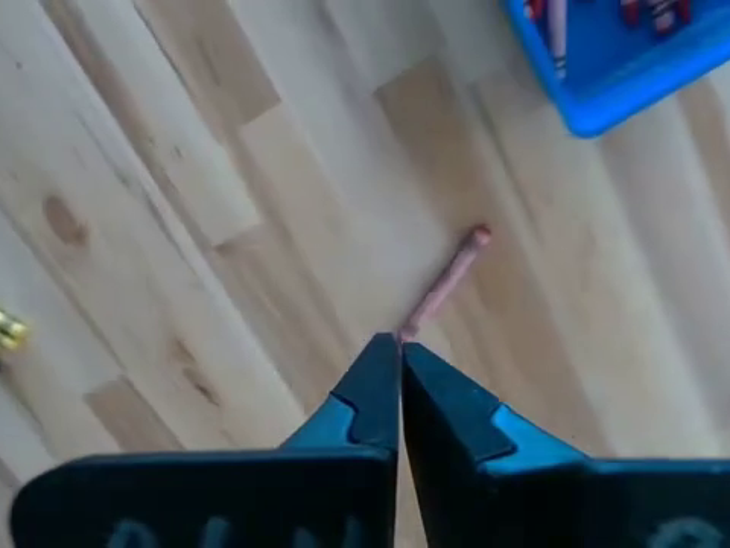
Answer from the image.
[request] What is the distance between the camera and point (683, 121) in inches? A rough figure will do. Number only.
[reply] 10
[request] Estimate the distance from the camera to point (146, 201). (in inches) A rough figure will do. Number only.
[reply] 11
[request] Which has the larger depth value, point (630, 443) or point (653, 28)?
[reply] point (630, 443)
[request] Pick the farther one: point (720, 183) or point (3, 232).
[reply] point (3, 232)
[request] how far away is point (3, 232) from point (120, 47)
(in inches) A rough figure will do. Number only.
[reply] 5
[request] Say the depth of point (120, 47). (in inches) A rough figure will do. Number only.
[reply] 10
